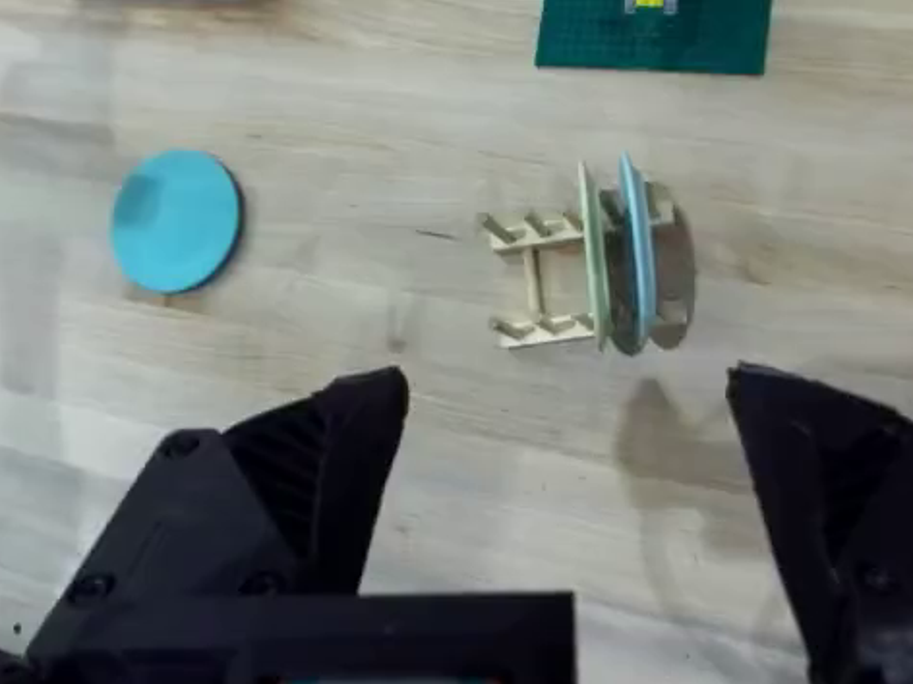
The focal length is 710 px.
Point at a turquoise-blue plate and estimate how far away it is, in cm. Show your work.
Pixel: (176, 221)
Opposite edges: (177, 151), (177, 292)
Size in pixels = 292 - 151 = 141 px
Real size: about 11.5 cm
Distance from the camera = focal length * real size / size in pixels = 710 * 11.5 / 141 = 57.9 cm
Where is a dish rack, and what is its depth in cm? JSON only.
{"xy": [540, 283], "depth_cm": 49.2}
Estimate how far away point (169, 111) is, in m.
0.576
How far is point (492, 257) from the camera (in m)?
0.504
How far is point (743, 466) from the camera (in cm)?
45.3
